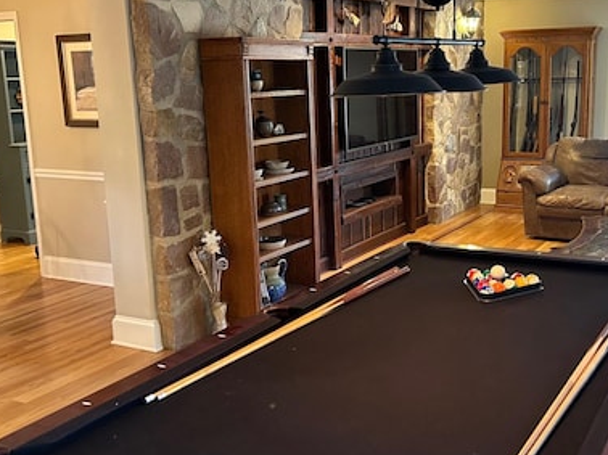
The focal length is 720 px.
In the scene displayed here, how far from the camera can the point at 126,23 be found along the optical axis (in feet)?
13.2

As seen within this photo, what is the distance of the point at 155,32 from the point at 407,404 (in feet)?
9.35

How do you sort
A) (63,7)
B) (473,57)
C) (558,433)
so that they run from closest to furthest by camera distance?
1. (558,433)
2. (473,57)
3. (63,7)

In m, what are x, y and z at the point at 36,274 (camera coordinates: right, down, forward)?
(-2.22, 0.39, 6.29)

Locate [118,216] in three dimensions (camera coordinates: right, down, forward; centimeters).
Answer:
(-108, -7, 435)

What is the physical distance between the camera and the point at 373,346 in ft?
7.44

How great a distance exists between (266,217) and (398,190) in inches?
101

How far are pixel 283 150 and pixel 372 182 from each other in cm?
161

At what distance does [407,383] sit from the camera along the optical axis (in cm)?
198

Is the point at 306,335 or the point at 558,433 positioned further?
the point at 306,335

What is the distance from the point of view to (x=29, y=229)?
7.27m

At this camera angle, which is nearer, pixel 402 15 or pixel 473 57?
pixel 473 57

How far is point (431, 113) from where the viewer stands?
7157mm

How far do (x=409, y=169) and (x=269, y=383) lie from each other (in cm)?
518

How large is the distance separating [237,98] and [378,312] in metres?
2.01

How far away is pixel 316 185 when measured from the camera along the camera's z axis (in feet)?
16.7

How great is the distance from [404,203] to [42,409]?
13.7ft

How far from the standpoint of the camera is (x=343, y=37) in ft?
18.8

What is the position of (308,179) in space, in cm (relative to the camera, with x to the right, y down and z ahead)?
(3, -33, 498)

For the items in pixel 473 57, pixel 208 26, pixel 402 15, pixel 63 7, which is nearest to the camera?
pixel 473 57

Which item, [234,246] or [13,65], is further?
[13,65]

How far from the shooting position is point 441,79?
2.50m

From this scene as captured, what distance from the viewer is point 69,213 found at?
599 centimetres
